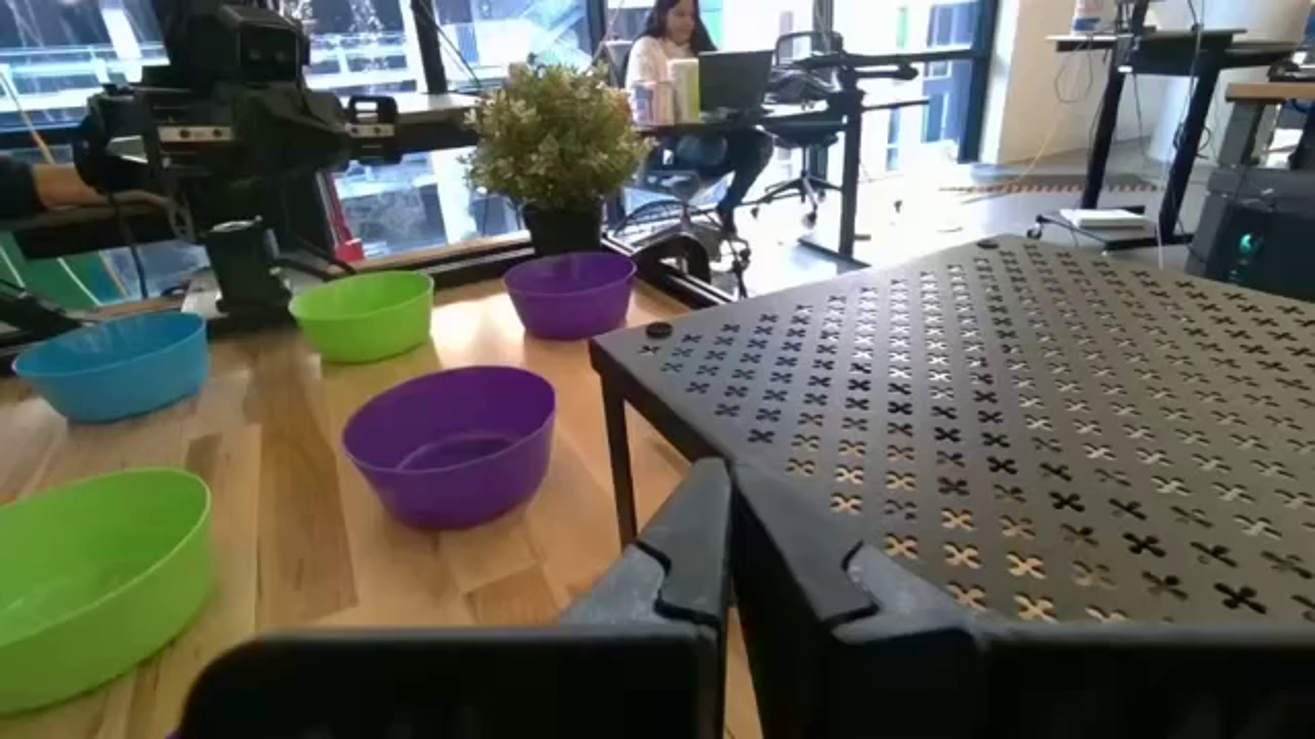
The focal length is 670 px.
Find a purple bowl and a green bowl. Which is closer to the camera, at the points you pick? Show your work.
Purple bowl: pixel (448, 438), depth ≈ 43.1 cm
Green bowl: pixel (103, 540), depth ≈ 34.0 cm
Comparison: 34.0 < 43.1
Closer: green bowl
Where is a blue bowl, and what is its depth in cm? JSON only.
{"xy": [120, 368], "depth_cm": 47.4}
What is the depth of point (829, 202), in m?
4.188
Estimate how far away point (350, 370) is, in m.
0.543
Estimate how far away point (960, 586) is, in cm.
12.6
